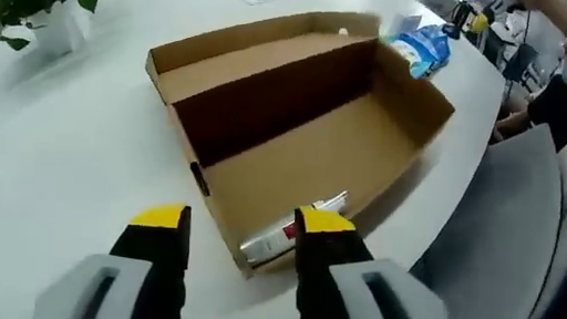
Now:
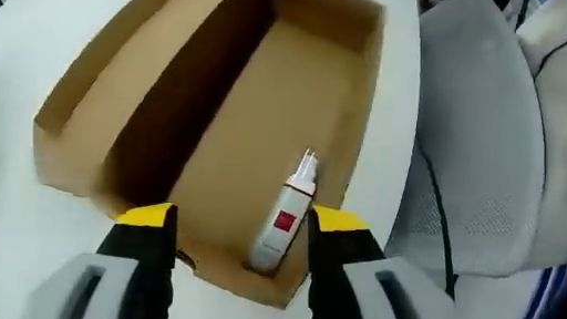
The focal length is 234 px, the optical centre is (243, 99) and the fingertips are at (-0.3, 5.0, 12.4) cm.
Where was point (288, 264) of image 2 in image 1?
[277, 262]
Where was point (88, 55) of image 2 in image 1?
[218, 35]
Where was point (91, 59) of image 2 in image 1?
[218, 40]
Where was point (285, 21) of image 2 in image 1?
[373, 98]
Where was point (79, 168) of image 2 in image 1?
[163, 100]
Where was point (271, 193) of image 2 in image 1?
[292, 209]
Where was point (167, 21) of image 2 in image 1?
[290, 46]
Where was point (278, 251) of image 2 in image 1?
[273, 251]
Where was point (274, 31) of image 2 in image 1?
[360, 101]
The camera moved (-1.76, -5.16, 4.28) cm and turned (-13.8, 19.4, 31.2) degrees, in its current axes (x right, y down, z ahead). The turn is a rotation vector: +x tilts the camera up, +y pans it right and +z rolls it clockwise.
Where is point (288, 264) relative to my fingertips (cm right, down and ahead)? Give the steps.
Same point in image 1: (277, 262)
Lens distortion: too large to triangulate
Estimated depth ~ 14.6 cm
Right of the camera ~ 3.5 cm
Down from the camera ~ 12.7 cm
From the fingertips = (right, down, depth) - fingertips = (3.5, 12.7, 14.6) - (-0.3, 5.0, 12.4) = (3.8, 7.7, 2.2) cm
Between the fingers? no
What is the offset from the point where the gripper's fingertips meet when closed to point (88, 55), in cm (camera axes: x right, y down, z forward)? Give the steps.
Same point in image 1: (218, 35)
Lens distortion: too large to triangulate
Estimated depth ~ 23.9 cm
Right of the camera ~ -19.3 cm
Down from the camera ~ -5.4 cm
From the fingertips = (right, down, depth) - fingertips = (-19.3, -5.4, 23.9) - (-0.3, 5.0, 12.4) = (-19.0, -10.4, 11.5) cm
Between the fingers? no
